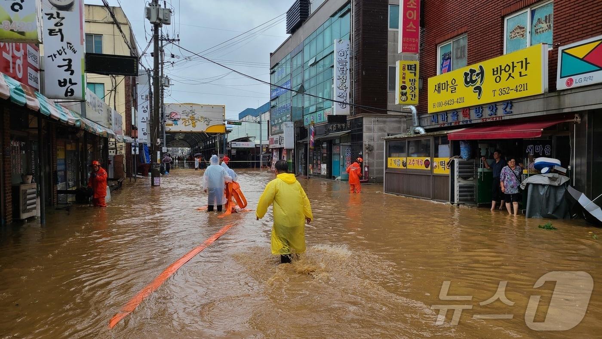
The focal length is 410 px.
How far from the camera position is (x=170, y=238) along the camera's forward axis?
821 cm

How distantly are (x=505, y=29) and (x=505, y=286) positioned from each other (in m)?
9.99

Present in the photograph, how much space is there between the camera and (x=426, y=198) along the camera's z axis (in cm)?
1445

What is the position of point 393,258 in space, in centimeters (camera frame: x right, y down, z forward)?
(148, 142, 656)

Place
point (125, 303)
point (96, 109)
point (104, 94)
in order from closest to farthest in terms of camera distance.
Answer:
point (125, 303), point (96, 109), point (104, 94)

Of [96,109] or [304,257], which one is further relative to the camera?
[96,109]

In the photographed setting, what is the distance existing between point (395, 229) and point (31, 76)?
9.20m

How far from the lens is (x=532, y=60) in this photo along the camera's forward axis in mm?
10523

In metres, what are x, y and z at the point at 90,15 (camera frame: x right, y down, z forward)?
(-14.04, -10.30, 27.38)

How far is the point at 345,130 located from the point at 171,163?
4486 cm

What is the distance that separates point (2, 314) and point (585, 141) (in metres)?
11.2

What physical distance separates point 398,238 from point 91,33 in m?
27.2

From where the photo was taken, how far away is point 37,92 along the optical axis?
32.5ft

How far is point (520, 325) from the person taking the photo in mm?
3902

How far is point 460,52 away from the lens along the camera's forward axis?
14.5m

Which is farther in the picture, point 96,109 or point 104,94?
point 104,94

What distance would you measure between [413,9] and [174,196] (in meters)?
11.9

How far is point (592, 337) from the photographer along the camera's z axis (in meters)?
3.65

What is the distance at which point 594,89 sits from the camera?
358 inches

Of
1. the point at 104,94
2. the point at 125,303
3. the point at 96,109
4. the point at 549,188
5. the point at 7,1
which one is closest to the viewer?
the point at 125,303

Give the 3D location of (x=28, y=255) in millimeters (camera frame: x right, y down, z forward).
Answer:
(-4476, 1410, 6730)

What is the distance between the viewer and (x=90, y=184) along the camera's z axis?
13.8 m

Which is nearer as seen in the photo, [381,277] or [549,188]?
[381,277]
